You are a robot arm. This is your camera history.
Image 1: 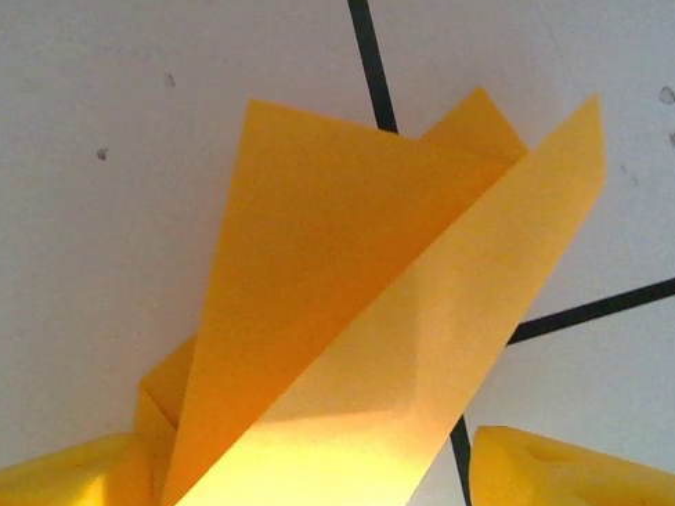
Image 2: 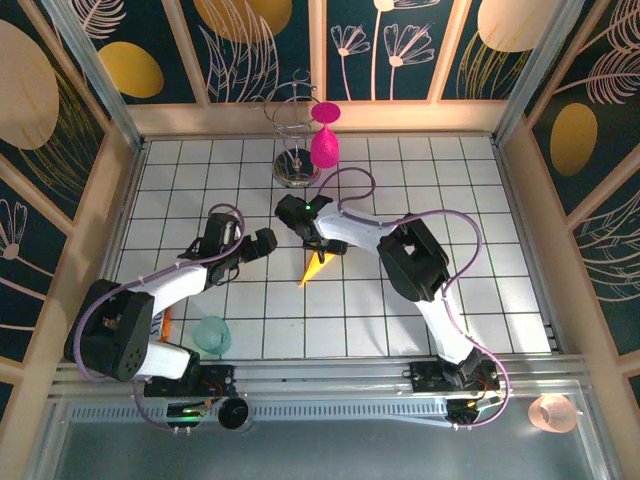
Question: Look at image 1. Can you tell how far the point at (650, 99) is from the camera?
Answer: 0.122 m

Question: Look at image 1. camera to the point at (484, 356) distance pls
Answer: 0.091 m

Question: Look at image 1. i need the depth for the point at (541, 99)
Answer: 0.117 m

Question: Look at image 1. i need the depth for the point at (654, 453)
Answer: 0.129 m

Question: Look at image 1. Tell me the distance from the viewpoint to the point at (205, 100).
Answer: 0.104 m

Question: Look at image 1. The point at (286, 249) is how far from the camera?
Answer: 0.101 m

